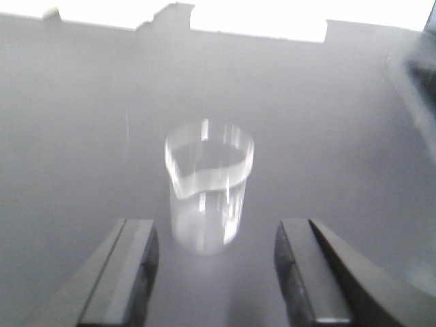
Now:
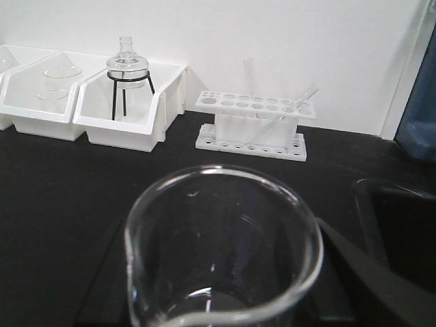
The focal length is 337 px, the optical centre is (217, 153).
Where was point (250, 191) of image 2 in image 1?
moved
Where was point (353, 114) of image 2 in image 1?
[379, 1]
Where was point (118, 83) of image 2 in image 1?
out of view
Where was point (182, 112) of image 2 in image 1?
[174, 2]
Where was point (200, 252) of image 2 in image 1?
moved
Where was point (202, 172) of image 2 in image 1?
moved
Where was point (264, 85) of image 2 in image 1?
out of view
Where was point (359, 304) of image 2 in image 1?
on the gripper
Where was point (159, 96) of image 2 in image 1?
out of view
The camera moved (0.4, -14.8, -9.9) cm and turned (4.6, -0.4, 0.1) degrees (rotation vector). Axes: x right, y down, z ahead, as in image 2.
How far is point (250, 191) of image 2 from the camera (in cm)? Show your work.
Same point in image 1: it moved, so can't triangulate
Depth by eye ≈ 12.4 cm
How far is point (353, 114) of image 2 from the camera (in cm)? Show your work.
Same point in image 1: (379, 1)
Lens distortion: small
Without the rotation = (379, 1) rotated by (-4.6, 0.4, -0.1) degrees = (376, 32)
Parallax in y = 32 - 114 = -82 px
Pixels from centre = 32 - 153 = -121 px
Depth = (focal length × move down - pixels from centre × move ahead) / parallax = (337 × (-14.8) - (-121) × (-9.9)) / (-82) = (-4987.6 - 1197.9) / (-82) = -6185.5 / (-82) = 75.4 cm
